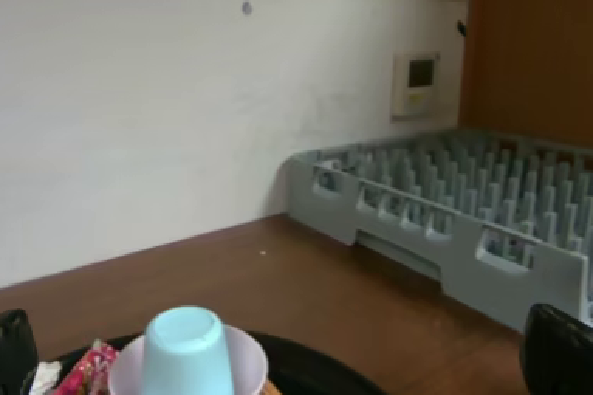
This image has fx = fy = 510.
to point at the light-blue cup how must the gripper move in left right and up down
Measure in centimeters. Answer: left by 6.4 / down by 23.3
Is the bowl at 246,357 further left than the gripper is? Answer: yes
How much reach is still needed along the approach axis to get level with the light-blue cup? Measure in centimeters. Number only. Answer: 17.2
Along the approach axis only, how far from the fingertips to the bowl at 246,357? Measure in centimeters. Number only. Answer: 22.3
Looking at the wrist feed, should the fingers be moved up or down to point at the bowl at 246,357? Answer: down
